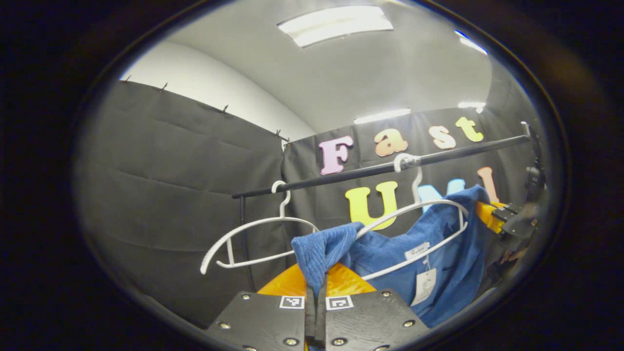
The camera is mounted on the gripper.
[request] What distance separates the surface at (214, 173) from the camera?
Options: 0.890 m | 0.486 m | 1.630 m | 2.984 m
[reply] 0.890 m
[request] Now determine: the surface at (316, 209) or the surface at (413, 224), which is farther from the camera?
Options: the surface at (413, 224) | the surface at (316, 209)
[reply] the surface at (316, 209)
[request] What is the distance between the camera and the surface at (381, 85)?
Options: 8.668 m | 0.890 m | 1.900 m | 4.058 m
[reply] 1.900 m
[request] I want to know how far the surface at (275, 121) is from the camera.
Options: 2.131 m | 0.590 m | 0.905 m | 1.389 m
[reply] 2.131 m
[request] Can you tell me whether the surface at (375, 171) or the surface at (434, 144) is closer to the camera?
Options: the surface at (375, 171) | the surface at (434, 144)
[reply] the surface at (375, 171)
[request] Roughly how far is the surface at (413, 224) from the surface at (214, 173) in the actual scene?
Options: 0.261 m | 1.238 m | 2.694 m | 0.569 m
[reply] 1.238 m
